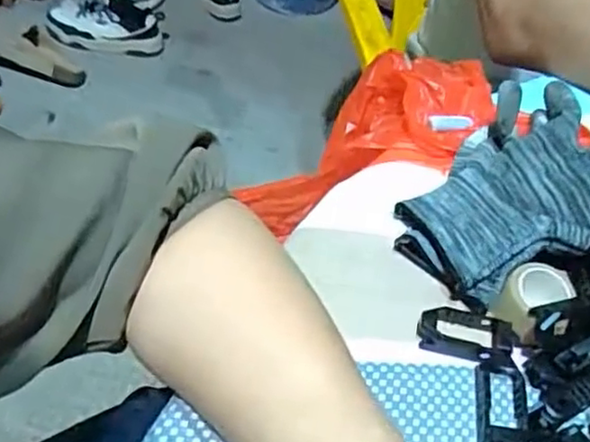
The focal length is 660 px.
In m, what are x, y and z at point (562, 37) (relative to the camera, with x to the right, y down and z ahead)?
(0.218, -0.150, 0.524)

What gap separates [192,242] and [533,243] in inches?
7.06

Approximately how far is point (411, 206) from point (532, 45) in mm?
271

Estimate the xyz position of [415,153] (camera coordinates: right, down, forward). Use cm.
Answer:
(8.1, -4.5, 43.6)

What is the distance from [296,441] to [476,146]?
9.83 inches

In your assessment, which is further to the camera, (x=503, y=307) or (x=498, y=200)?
(x=498, y=200)

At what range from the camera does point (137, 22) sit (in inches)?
75.05

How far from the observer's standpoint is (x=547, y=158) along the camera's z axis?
37.7cm

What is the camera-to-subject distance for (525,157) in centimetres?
38.0

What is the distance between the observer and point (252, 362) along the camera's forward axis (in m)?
0.239

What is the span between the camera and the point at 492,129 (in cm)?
41.5

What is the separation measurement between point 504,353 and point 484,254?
56 millimetres

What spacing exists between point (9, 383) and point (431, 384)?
18.1 cm

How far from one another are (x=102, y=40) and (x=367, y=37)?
1.171 m

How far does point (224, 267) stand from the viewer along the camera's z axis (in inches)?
10.75

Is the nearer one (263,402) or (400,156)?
(263,402)

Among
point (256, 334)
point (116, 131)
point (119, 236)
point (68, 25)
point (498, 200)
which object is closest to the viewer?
point (256, 334)

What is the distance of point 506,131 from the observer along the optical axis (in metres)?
0.395

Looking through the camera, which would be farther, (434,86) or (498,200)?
(434,86)

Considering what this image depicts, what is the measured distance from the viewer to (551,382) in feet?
1.002

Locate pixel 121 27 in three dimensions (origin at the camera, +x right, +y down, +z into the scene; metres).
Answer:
(-0.469, -0.528, 1.906)

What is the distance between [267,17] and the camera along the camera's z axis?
2.192 m

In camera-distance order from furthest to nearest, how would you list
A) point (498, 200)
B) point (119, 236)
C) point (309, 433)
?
point (498, 200)
point (119, 236)
point (309, 433)
